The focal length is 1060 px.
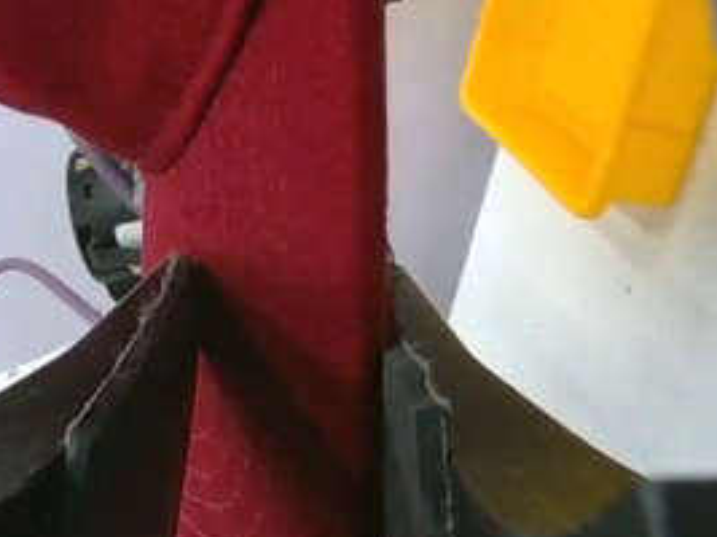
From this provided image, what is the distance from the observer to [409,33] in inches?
35.18

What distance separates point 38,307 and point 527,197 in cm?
43.3

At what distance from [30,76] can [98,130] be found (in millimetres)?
11

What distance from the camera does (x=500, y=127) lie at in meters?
0.76

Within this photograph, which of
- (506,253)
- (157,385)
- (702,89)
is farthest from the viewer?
(506,253)

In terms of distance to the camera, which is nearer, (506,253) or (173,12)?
(173,12)

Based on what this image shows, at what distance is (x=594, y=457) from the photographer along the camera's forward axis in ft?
0.27

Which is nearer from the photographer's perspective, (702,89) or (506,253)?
(702,89)

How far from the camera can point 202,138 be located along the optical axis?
0.411 feet

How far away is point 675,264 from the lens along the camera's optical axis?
2.088 feet

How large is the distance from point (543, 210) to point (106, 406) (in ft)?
2.42

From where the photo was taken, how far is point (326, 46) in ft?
0.34

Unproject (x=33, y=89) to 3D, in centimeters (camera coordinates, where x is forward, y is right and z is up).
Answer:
(12.1, -3.8, 2.1)

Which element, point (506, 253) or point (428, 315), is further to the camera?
point (506, 253)

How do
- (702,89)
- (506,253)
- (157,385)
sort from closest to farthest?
(157,385)
(702,89)
(506,253)

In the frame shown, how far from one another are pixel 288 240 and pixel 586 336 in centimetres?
62.8

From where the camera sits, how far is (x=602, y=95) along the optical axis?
2.394 feet

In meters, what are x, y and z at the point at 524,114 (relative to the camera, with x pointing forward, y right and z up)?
(0.796, 0.126, 0.118)

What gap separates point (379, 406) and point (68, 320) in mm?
854

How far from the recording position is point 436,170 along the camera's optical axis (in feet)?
3.13

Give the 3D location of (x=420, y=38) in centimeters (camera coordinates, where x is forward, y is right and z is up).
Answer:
(89.7, 5.3, 19.9)

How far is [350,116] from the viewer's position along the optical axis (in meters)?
0.10
